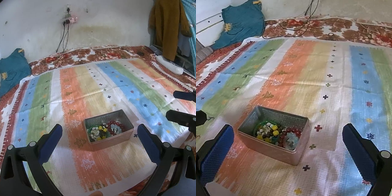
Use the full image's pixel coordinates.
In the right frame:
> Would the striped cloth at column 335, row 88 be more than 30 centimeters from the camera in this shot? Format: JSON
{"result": true}
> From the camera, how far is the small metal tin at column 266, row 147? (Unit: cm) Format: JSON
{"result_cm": 27.1}
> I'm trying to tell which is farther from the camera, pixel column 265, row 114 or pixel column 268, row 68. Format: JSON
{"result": "pixel column 268, row 68"}
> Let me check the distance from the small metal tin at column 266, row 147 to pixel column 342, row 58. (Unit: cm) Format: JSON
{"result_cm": 51.2}
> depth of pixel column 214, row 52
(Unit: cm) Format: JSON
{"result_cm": 83.9}
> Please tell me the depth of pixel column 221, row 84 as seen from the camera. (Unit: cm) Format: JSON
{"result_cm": 54.5}
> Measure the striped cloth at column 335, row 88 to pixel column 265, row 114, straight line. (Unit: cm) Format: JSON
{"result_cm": 24.6}
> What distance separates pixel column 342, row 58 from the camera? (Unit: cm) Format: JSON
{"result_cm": 59.3}
